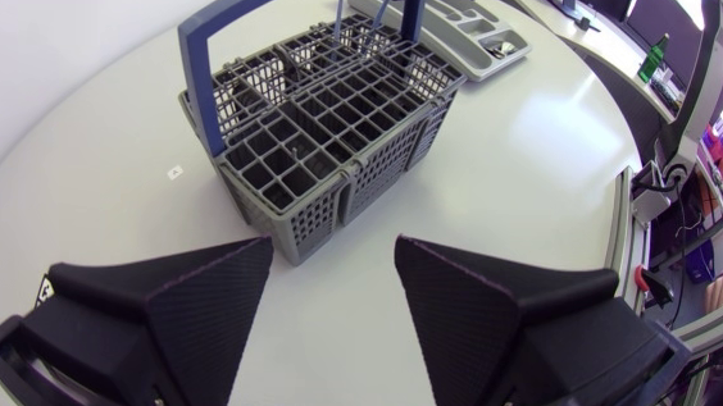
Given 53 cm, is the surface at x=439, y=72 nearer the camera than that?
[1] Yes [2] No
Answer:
[1]
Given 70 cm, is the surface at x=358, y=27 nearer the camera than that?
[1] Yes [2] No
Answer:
[1]
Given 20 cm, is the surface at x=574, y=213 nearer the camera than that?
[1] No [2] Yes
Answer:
[1]
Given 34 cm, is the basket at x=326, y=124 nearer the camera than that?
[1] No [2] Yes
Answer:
[2]
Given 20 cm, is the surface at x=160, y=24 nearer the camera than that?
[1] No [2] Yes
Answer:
[1]
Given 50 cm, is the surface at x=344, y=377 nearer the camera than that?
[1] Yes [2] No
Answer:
[1]
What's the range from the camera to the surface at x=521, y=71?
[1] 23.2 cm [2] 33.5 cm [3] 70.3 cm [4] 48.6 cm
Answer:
[4]
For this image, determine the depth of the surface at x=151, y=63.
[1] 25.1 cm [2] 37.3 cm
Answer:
[2]
